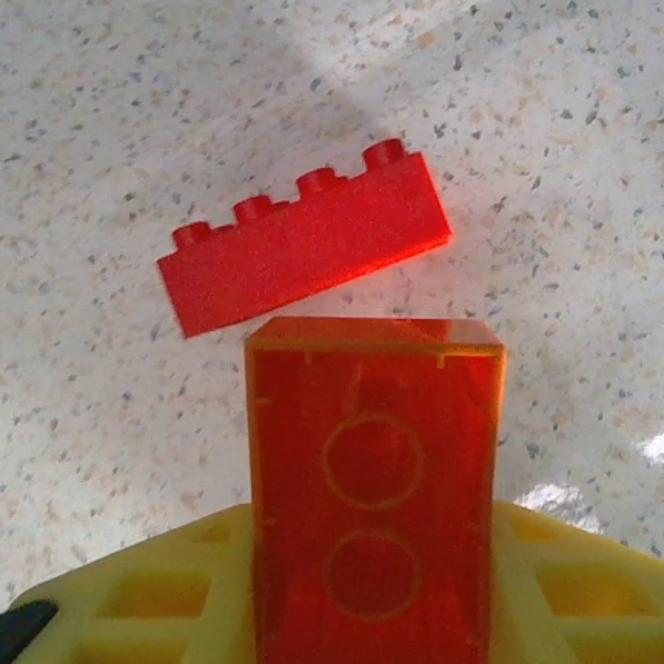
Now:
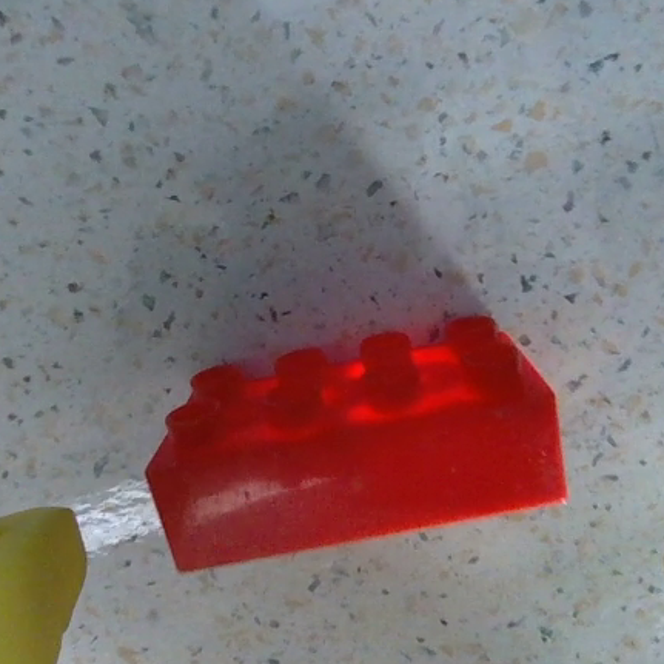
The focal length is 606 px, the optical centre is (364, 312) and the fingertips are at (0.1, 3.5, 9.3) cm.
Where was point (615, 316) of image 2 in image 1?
[517, 143]
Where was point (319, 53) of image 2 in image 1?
[264, 3]
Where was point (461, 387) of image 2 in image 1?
[366, 174]
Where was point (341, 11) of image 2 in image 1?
out of view
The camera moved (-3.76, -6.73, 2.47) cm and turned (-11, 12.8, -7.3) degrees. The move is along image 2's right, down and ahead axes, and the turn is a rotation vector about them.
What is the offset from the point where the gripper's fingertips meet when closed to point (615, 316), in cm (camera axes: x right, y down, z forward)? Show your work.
In image 1: (517, 143)
Lens distortion: small
Corrected for the turn = (517, 143) rotated by (11, -12.8, 7.3) degrees = (413, 31)
Shift in y = 31 − 316 = -285 px
Pixels from centre = 31 − 312 = -281 px
Depth = (focal length × move down − pixels from centre × move ahead) ÷ shift = (606 × (-6.73) − (-281) × 2.47) ÷ (-285) = (-4078.38 − (-694.07)) ÷ (-285) = -3384.31 ÷ (-285) = 11.9 cm
Right of the camera = (x − centre x) × depth ÷ focal length = (615 − 364) × 11.9 ÷ 606 = 4.9 cm
Down from the camera = (y − centre y) × depth ÷ focal length = (316 − 312) × 11.9 ÷ 606 = 0.1 cm
From the fingertips = (right, down, depth) − fingertips = (4.9, 0.1, 11.9) − (0.1, 3.5, 9.3) = (4.8, -3.4, 2.6) cm
Between the fingers? no
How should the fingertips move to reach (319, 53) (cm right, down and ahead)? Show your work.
In image 1: (264, 3)
Lens distortion: small
Corrected for the turn = (264, 3) rotated by (11, -12.8, 7.3) degrees = (150, -211)
Shift in y = -211 − 53 = -264 px
Pixels from centre = -211 − 312 = -523 px
Depth = (focal length × move down − pixels from centre × move ahead) ÷ shift = (606 × (-6.73) − (-523) × 2.47) ÷ (-264) = (-4078.38 − (-1291.81)) ÷ (-264) = -2786.57 ÷ (-264) = 10.6 cm
Right of the camera = (x − centre x) × depth ÷ focal length = (319 − 364) × 10.6 ÷ 606 = -0.8 cm
Down from the camera = (y − centre y) × depth ÷ focal length = (53 − 312) × 10.6 ÷ 606 = -4.5 cm
From the fingertips = (right, down, depth) − fingertips = (-0.8, -4.5, 10.6) − (0.1, 3.5, 9.3) = (-0.9, -8.0, 1.3) cm
Between the fingers? no
